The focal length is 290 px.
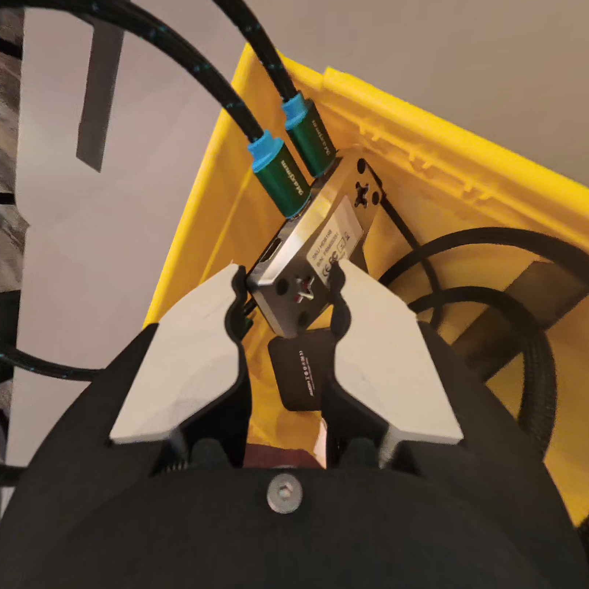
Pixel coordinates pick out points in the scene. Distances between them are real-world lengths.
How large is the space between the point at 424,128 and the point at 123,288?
35.4cm

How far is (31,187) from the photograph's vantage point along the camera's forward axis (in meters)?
0.40

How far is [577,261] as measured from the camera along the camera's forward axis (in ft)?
0.29

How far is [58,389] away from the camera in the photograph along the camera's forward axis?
0.48m

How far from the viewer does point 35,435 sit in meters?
0.58

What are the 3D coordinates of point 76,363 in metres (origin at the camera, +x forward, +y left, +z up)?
(0.437, 0.330, -0.104)

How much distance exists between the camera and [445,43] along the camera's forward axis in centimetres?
16.2

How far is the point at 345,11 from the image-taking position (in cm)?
18.1

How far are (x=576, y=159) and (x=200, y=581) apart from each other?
0.21 metres

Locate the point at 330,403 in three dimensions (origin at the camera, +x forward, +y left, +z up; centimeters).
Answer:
(7.4, -0.9, -2.7)

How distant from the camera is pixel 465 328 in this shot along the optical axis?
181mm

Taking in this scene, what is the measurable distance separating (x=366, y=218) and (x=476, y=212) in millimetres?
45

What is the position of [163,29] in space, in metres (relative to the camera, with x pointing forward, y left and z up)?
(0.076, 0.035, 0.070)

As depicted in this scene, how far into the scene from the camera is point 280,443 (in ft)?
0.73

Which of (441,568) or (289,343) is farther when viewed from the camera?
(289,343)

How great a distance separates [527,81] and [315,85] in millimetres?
124

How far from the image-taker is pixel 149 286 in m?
0.32

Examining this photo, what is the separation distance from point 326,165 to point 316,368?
0.486 ft

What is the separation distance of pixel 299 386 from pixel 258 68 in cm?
20.1

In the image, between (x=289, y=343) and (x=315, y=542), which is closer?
(x=315, y=542)
